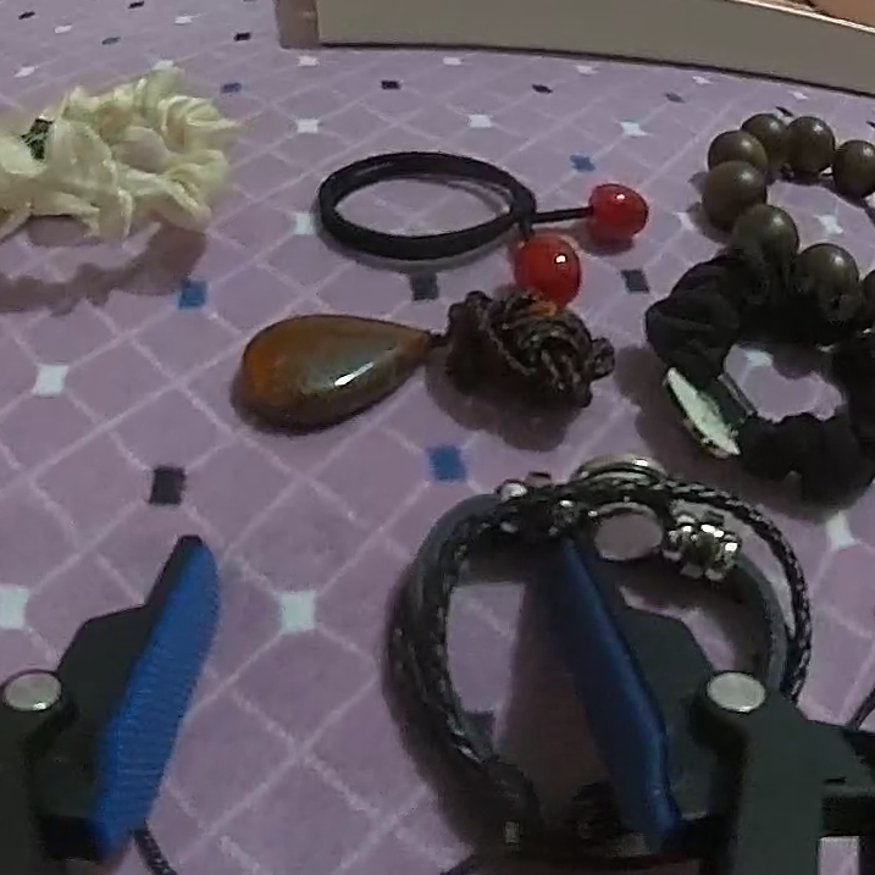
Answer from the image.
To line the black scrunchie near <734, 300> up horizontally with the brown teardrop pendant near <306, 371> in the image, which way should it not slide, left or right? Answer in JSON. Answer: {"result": "right"}
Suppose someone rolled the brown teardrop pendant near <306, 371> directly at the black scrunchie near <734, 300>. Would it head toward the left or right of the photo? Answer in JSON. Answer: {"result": "right"}
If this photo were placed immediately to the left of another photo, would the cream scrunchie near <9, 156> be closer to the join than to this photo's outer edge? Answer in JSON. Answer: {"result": "no"}
